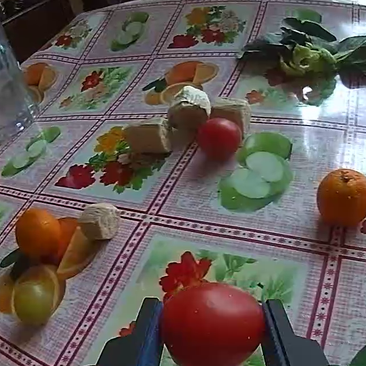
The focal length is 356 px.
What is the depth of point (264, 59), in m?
0.354
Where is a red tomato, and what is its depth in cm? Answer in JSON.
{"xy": [212, 328], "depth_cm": 10.2}
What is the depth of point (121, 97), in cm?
38.1
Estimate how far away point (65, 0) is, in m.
1.372
